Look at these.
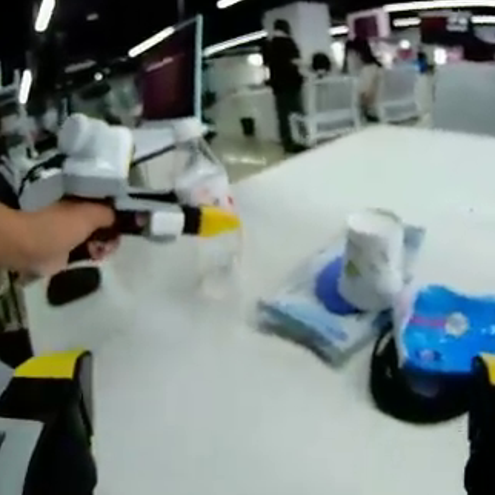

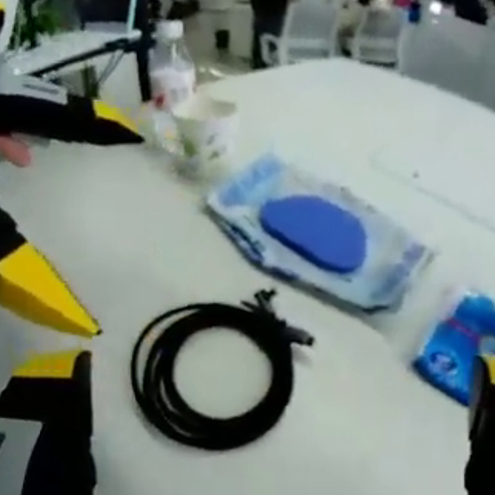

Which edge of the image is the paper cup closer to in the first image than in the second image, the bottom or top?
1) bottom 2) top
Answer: 1)
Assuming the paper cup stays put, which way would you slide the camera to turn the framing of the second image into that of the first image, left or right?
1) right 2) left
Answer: 2)
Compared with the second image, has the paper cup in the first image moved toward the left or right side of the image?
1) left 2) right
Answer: 2)
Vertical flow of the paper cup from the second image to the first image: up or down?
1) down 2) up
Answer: 1)
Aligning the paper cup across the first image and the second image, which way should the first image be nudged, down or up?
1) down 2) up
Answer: 2)
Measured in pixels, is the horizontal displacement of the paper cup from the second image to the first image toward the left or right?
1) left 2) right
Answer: 2)
